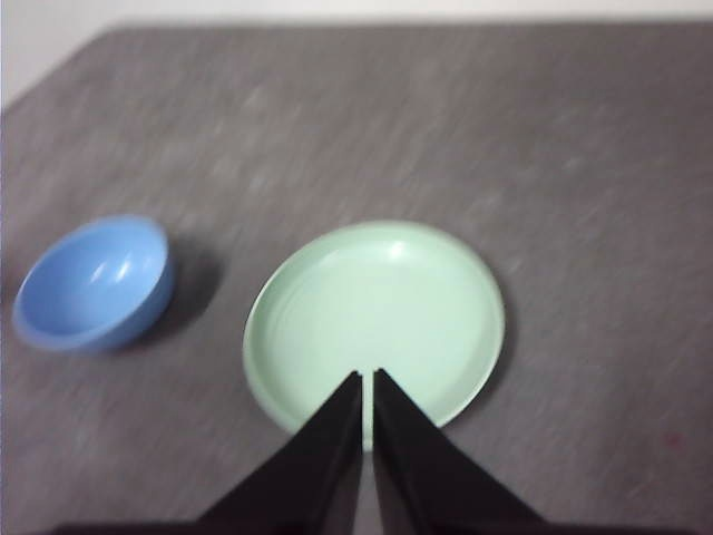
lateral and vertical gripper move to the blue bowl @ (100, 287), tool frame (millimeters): 256 to the left, 124 down
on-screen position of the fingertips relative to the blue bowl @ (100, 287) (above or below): below
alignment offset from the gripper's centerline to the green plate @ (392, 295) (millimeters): 23 to the right, 106 down
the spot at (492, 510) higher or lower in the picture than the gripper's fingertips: lower
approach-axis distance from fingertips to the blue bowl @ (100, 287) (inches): 13.6
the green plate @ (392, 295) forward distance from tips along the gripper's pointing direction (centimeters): 28.3
